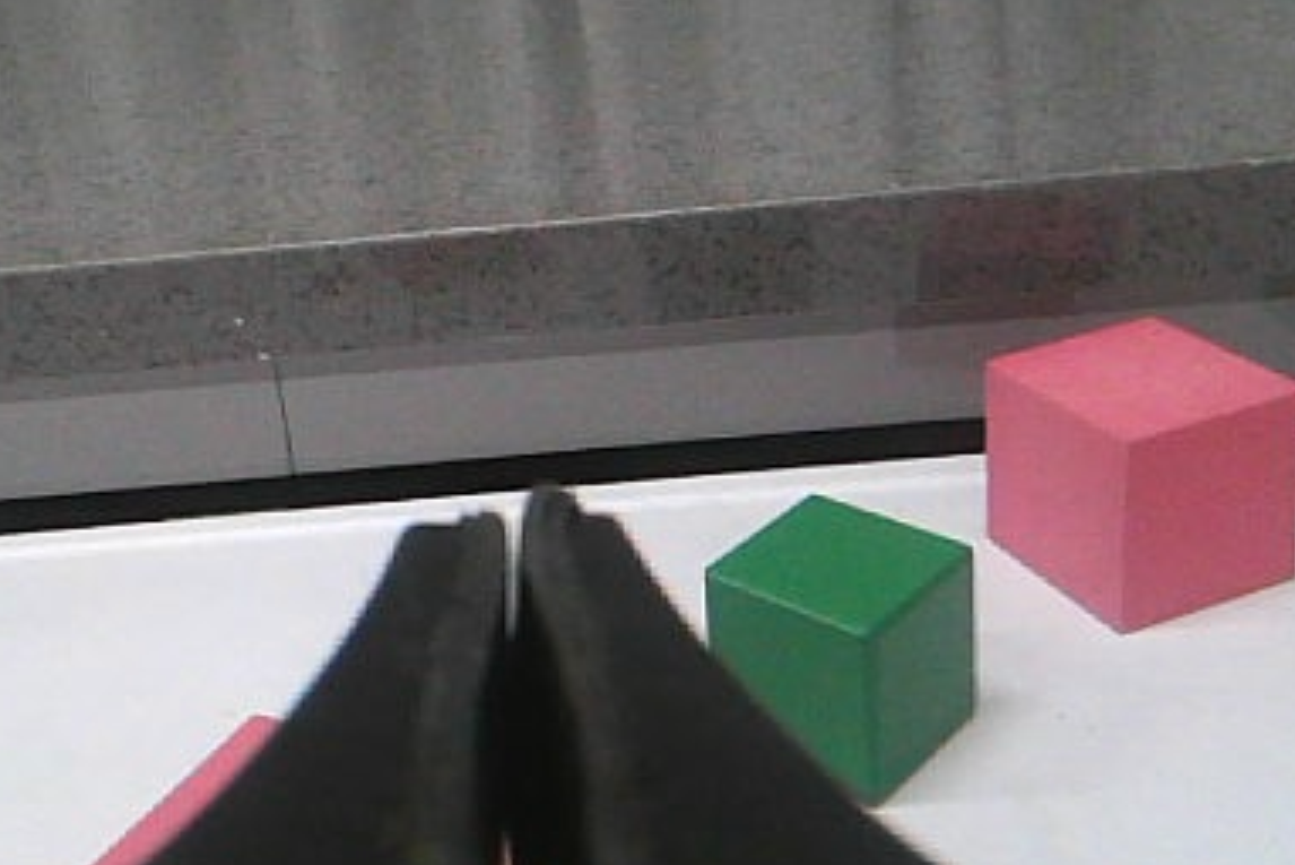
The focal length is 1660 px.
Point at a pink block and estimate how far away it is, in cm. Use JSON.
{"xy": [1140, 442], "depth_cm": 43.8}
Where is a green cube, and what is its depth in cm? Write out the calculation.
Position in the image: (839, 605)
Opposite edges: (765, 527), (962, 723)
Apparent span = √((962 − 765)² + (723 − 527)²) = 278 px
Physical span ≈ 6.8 cm
Depth = focal length × physical span ÷ apparent span = 1660 × 6.8 ÷ 278 = 40.6 cm
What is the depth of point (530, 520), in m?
0.12
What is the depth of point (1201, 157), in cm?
52.5
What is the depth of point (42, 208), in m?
0.60
